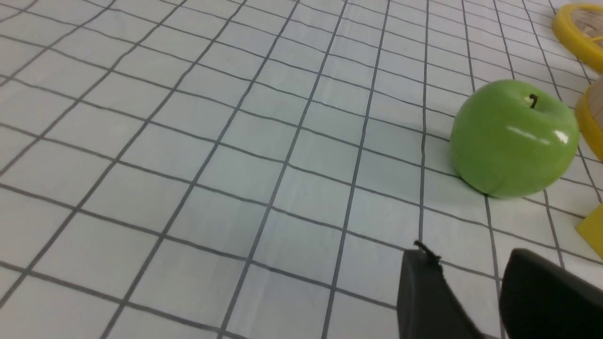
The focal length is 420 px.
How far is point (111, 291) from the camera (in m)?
0.21
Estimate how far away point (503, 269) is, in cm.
11.1
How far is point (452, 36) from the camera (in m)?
0.48
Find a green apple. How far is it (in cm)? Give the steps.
Position in the image: (514, 137)
Opposite edges: (484, 192), (540, 90)
Apparent size = sqrt((540 - 484)^2 + (192 - 90)^2) = 116 px
True size ≈ 7.6 cm
Distance from the camera = focal length * true size / apparent size = 420 * 7.6 / 116 = 27.5 cm
